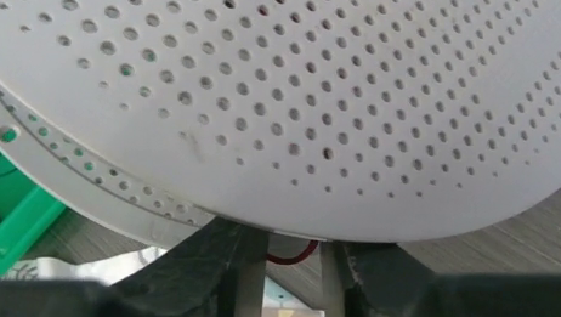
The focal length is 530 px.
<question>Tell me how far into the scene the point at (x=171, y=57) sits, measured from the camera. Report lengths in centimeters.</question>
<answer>9.1 cm</answer>
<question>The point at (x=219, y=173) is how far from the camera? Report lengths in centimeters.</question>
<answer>8.9 cm</answer>
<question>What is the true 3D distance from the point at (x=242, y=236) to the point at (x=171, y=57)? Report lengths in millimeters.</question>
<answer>37 mm</answer>
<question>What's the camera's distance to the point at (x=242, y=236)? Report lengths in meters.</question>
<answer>0.104 m</answer>
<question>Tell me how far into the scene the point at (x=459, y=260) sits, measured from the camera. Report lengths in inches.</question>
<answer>14.0 in</answer>
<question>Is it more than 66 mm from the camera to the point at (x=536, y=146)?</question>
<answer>yes</answer>
